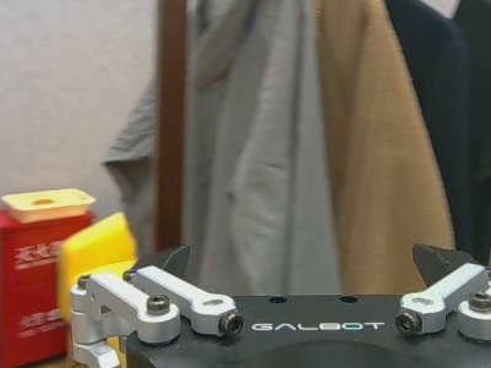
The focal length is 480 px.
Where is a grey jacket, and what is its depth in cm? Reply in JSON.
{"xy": [260, 235], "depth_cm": 38.8}
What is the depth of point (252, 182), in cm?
40.3
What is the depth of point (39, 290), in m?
1.759
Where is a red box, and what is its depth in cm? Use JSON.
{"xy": [28, 327], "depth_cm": 174.1}
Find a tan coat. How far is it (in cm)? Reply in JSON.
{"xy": [388, 191], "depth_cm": 44.4}
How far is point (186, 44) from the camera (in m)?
0.598
